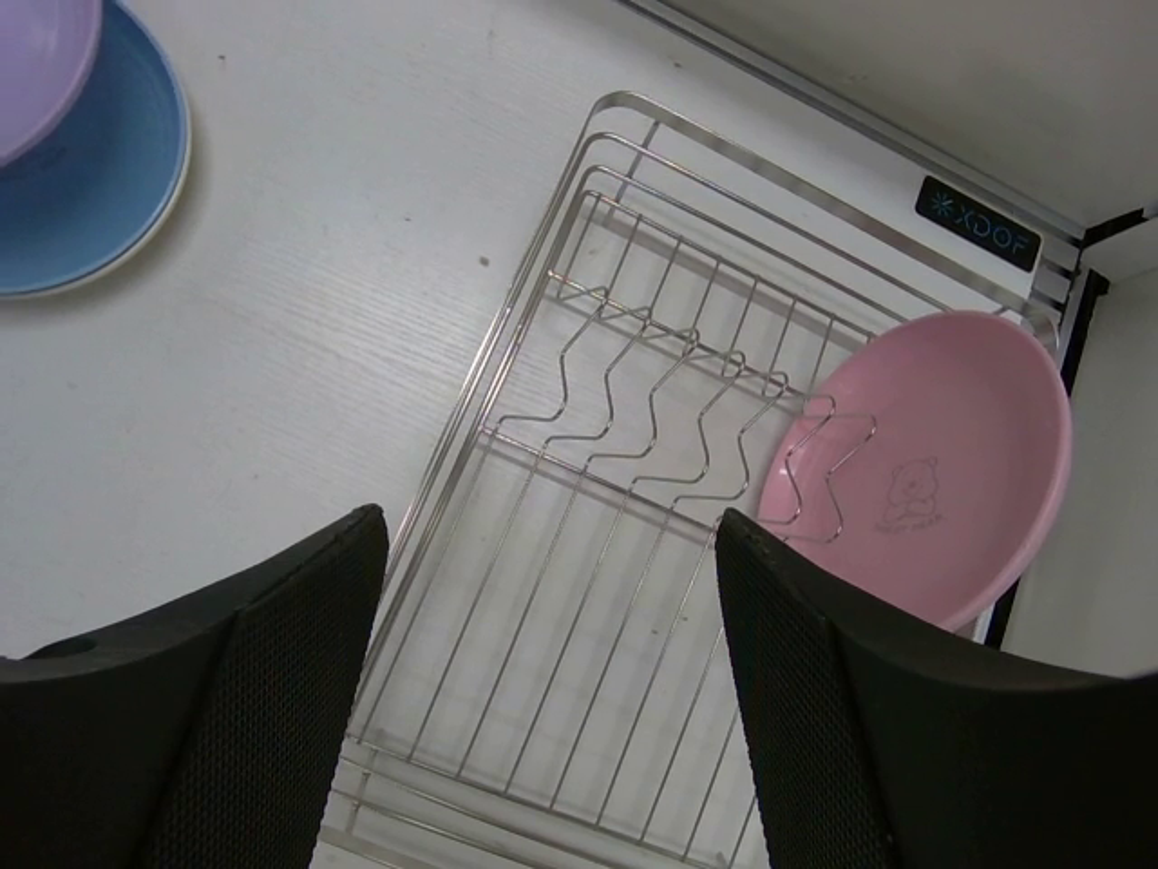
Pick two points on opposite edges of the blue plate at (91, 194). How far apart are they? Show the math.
Actual size ≈ 15.7 cm
Opposite edges: (18, 294), (166, 62)
Size in pixels = √((166 - 18)² + (294 - 62)²) = 275 px
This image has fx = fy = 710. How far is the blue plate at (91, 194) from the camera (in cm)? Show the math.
Distance = focal length · actual size / size in pixels = 710 · 15.7 / 275 = 40.5 cm
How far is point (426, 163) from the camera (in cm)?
46.1
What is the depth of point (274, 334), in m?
0.433
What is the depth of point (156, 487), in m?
0.413
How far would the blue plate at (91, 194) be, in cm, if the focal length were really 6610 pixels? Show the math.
Distance = focal length · actual size / size in pixels = 6610 · 15.7 / 275 = 377.4 cm
